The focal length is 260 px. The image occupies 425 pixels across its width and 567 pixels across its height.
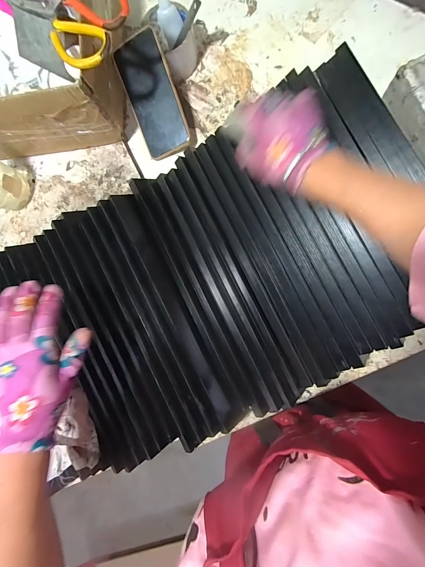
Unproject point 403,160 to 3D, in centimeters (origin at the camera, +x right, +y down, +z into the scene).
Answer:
(25.5, -16.6, 36.5)

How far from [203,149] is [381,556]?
0.463 meters

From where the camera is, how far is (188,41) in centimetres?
42.5

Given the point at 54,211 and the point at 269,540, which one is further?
the point at 54,211

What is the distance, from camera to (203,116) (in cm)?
45.6

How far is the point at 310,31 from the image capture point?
44.2 cm

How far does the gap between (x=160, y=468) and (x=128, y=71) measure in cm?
180.4

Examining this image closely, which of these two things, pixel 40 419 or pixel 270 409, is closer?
pixel 40 419

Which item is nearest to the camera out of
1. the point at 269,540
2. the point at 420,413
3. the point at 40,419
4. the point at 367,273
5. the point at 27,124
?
the point at 269,540

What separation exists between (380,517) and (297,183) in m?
0.302

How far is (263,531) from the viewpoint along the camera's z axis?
0.675 ft

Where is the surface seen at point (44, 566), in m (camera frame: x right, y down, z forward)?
(-0.168, 0.282, 0.241)

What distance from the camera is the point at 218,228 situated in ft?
1.287

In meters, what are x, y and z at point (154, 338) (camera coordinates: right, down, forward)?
(-0.089, 0.083, 0.383)

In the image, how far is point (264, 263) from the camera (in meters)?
0.379

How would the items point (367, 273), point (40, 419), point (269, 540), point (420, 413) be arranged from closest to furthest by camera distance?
point (269, 540) < point (40, 419) < point (367, 273) < point (420, 413)

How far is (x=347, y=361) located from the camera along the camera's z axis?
35.6 centimetres

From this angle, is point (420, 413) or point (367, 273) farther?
point (420, 413)

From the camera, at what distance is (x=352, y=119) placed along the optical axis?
37.6cm

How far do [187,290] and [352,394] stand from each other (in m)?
0.287

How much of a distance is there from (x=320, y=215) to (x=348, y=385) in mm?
257

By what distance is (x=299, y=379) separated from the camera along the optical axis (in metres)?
0.365

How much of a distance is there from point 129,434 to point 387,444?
33.1 centimetres
